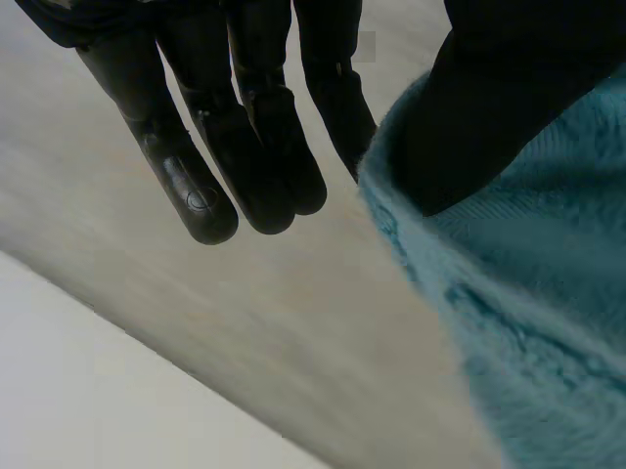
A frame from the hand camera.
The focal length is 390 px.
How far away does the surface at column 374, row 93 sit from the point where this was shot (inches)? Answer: about 21.7 in
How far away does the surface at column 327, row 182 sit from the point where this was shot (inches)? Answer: about 21.7 in
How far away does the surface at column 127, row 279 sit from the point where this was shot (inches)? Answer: about 22.8 in
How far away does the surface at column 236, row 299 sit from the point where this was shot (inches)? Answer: about 22.0 in
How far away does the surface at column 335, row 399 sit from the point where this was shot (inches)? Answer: about 21.3 in
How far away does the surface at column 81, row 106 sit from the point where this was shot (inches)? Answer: about 23.6 in
